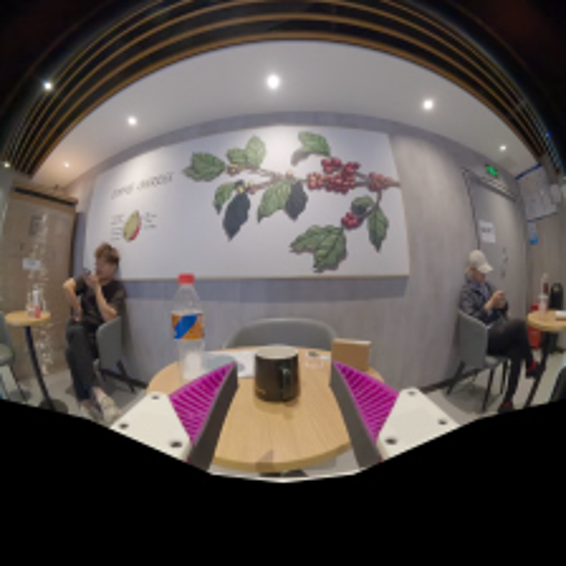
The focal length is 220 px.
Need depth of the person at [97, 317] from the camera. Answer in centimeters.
125
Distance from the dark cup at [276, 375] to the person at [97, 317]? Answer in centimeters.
171
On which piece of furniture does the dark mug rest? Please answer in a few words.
On the wooden table
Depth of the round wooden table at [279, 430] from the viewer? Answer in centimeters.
28
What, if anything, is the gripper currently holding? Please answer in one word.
Nothing
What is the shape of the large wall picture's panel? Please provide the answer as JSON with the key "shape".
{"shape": "rectangular"}
